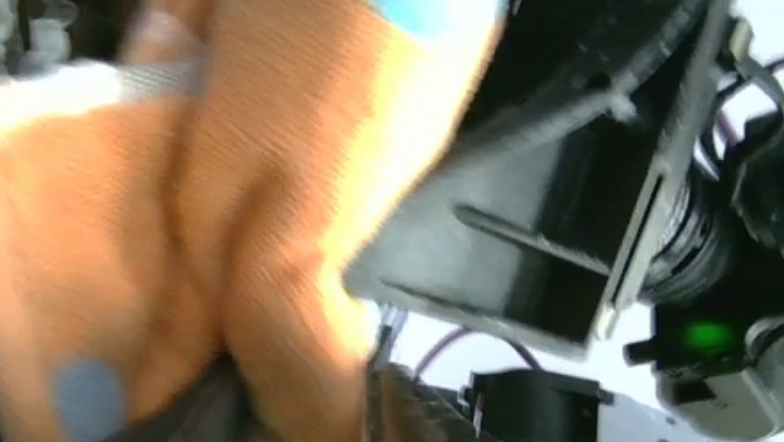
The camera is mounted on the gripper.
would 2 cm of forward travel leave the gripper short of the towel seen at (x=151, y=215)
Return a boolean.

false

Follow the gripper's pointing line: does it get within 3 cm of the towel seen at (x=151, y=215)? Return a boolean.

false

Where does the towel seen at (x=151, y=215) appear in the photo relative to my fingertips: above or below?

above

